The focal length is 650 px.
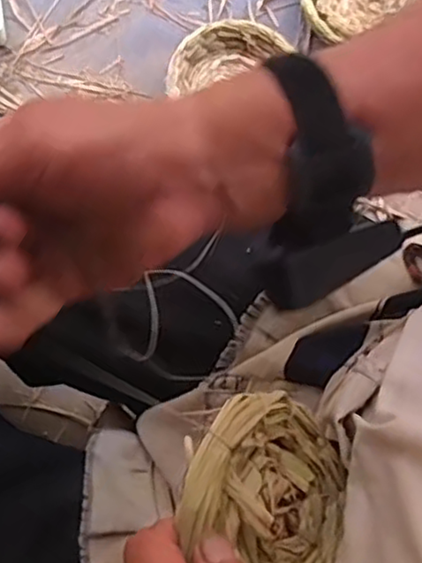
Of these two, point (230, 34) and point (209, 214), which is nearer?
point (209, 214)

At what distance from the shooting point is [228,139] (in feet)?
0.926

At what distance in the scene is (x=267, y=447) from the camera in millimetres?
330

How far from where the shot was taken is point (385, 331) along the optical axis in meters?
0.393

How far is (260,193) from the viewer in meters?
0.297

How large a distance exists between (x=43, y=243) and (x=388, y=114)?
0.535 ft

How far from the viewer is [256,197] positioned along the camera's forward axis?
0.298 metres

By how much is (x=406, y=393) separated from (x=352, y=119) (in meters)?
0.132

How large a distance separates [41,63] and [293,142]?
75.9 cm

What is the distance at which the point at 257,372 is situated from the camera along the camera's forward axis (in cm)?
42.9

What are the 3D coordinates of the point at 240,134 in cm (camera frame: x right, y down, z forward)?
(1.2, -6.3, 28.3)

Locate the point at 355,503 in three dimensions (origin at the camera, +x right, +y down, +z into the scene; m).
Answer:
(0.067, 0.105, 0.326)

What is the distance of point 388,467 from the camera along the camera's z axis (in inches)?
12.35

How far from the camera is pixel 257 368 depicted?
0.430 meters

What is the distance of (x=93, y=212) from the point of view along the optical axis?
0.912ft

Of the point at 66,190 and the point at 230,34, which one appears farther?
the point at 230,34

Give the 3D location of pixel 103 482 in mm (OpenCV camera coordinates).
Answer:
(-77, 142, 461)

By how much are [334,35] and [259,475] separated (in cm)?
78.0

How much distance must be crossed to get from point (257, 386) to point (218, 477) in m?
0.138

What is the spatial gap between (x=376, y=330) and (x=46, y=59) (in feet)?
2.407
